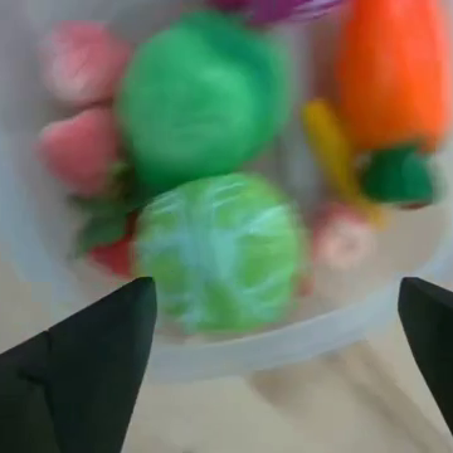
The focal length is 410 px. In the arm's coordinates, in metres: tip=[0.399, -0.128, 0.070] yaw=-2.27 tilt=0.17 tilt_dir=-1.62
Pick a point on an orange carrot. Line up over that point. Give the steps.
Orange carrot: pixel (393, 76)
Where the gripper would land: (277, 271)
Error right in the image ≈ 0.050 m
Error up in the image ≈ 0.062 m
Image right, in the arm's axes = (cos(yaw), sin(yaw)) = (cos(-2.27), sin(-2.27)) = (-0.644, -0.765)
Image up, in the arm's axes = (-sin(yaw), cos(yaw)) = (0.765, -0.644)
Move = error right * image right + error up * image up = 0.050 * (-0.644, -0.765) + 0.062 * (0.765, -0.644) = (0.015, -0.078) m
New position = tip + move = (0.399, -0.128) + (0.015, -0.078) = (0.414, -0.206) m
Distance to move = sqrt(0.015^2 + (-0.078)^2) = 0.079 m
Lined up before the move (within 0.02 m)? 0.079 >= 0.02, so no
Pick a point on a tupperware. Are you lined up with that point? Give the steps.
Tupperware: pixel (227, 346)
Where the gripper would land: (277, 271)
Error right in the image ≈ -0.011 m
Error up in the image ≈ -0.063 m
Image right, in the arm's axes = (cos(yaw), sin(yaw)) = (cos(-2.27), sin(-2.27)) = (-0.644, -0.765)
Image up, in the arm's axes = (-sin(yaw), cos(yaw)) = (0.765, -0.644)
Move = error right * image right + error up * image up = -0.011 * (-0.644, -0.765) + (-0.063) * (0.765, -0.644) = (-0.041, 0.049) m
New position = tip + move = (0.399, -0.128) + (-0.041, 0.049) = (0.358, -0.079) m
Distance to move = sqrt((-0.041)^2 + 0.049^2) = 0.064 m
Lined up (within 0.02 m)? 0.064 >= 0.02, so no
